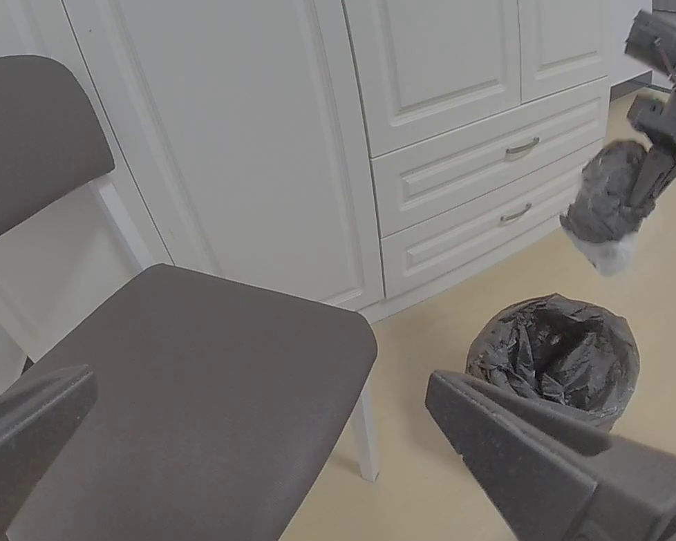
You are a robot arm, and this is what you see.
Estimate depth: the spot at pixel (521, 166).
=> The spot at pixel (521, 166) sits about 0.823 metres away.
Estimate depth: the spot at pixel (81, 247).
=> The spot at pixel (81, 247) sits about 0.505 metres away.
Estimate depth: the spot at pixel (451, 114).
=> The spot at pixel (451, 114) sits about 0.657 metres away.
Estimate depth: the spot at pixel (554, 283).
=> The spot at pixel (554, 283) sits about 0.923 metres away.
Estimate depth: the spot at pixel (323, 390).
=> The spot at pixel (323, 390) sits about 0.321 metres away.
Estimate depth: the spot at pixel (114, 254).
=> The spot at pixel (114, 254) sits about 0.541 metres away.
